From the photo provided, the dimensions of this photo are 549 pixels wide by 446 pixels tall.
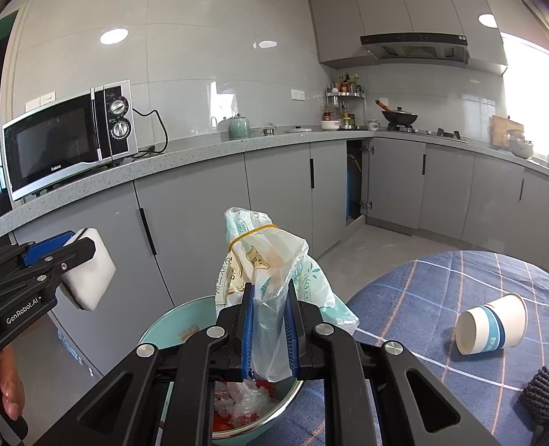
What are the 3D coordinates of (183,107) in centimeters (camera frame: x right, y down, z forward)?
(-50.4, -65.4, 109.5)

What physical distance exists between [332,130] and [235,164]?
114.0 cm

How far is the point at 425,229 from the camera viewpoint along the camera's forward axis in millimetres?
1496

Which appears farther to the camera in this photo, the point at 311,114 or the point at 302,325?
the point at 311,114

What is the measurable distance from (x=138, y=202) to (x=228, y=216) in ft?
1.613

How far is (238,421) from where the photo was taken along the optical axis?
0.226 m

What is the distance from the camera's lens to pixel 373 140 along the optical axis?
1556 millimetres

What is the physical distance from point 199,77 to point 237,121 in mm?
371

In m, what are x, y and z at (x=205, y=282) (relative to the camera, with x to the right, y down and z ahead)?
(-0.249, 0.213, 0.779)

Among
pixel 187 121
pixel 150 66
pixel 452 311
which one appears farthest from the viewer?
pixel 187 121

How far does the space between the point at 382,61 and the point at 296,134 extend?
5.471 feet

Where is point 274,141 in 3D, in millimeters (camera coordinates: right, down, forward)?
(3, -315, 842)

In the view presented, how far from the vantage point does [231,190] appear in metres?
0.776

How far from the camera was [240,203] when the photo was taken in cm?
82.0

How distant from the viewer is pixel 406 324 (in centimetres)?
21.9

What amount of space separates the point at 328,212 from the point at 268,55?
1.256m

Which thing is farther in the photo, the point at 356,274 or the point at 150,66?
the point at 356,274

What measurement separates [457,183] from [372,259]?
85.1cm

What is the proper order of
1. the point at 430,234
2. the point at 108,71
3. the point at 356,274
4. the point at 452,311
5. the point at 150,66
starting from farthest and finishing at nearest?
the point at 430,234
the point at 356,274
the point at 150,66
the point at 108,71
the point at 452,311

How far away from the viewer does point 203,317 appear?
326 mm

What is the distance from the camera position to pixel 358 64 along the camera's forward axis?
1.747 m

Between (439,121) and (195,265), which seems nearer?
(195,265)

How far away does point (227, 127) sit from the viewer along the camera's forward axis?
1338 millimetres
